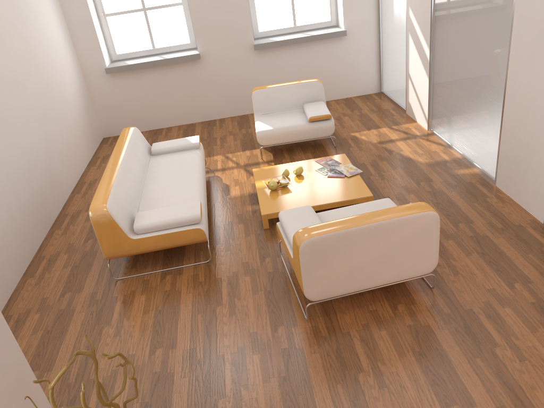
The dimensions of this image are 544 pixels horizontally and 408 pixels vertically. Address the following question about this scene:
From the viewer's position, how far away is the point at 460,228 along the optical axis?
12.5ft

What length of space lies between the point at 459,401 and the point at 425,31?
4.14 meters

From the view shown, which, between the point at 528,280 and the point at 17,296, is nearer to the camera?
the point at 528,280

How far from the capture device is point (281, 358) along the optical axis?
285 centimetres

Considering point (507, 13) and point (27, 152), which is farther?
point (27, 152)

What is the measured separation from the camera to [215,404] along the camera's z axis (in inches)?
103

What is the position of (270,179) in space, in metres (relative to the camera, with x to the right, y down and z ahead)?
(-0.02, -0.24, 4.61)

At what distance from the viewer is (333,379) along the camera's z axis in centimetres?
267

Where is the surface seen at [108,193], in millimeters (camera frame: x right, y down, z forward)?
(-1285, -81, 3705)

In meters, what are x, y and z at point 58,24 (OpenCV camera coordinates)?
(-2.72, -2.29, 6.01)

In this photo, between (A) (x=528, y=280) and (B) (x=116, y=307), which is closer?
(A) (x=528, y=280)

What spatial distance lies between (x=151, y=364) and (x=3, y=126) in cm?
263

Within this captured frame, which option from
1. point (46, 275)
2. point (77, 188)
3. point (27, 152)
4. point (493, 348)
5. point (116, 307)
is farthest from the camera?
point (77, 188)

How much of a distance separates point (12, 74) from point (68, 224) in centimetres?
153

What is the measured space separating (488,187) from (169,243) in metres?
2.89

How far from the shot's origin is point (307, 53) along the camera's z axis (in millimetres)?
6865

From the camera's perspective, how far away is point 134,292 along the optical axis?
3.62 m

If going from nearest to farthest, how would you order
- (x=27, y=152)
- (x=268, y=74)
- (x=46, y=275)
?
(x=46, y=275), (x=27, y=152), (x=268, y=74)

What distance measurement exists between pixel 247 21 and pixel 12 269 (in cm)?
445

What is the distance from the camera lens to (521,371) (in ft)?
8.37

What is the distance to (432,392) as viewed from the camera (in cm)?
251

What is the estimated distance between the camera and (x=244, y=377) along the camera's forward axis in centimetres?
276

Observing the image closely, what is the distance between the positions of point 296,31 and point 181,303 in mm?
4965
